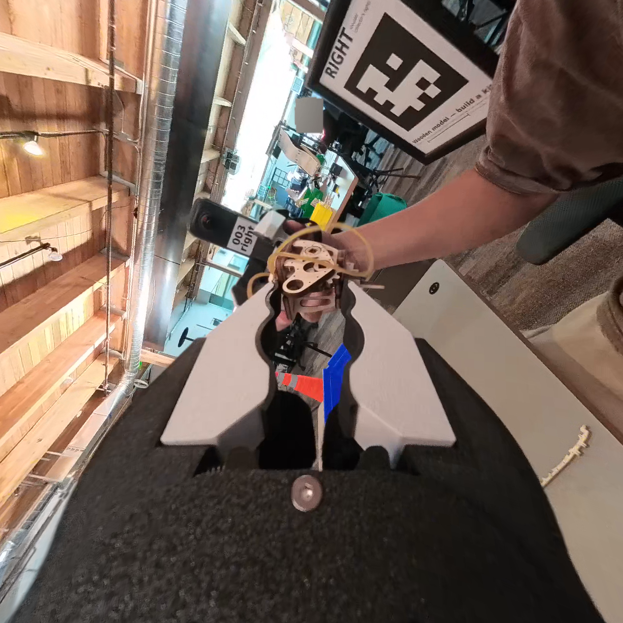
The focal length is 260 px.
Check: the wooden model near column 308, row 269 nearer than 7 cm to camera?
no

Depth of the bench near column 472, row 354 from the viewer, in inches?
It's 20.1 in away.

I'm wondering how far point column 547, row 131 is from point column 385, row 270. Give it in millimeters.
Around 1527 mm, point to point.

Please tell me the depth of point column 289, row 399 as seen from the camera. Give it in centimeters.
About 10.0 cm from the camera.

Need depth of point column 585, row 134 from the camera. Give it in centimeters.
The camera is 20.8 cm from point column 585, row 134.

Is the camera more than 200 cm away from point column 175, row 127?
yes

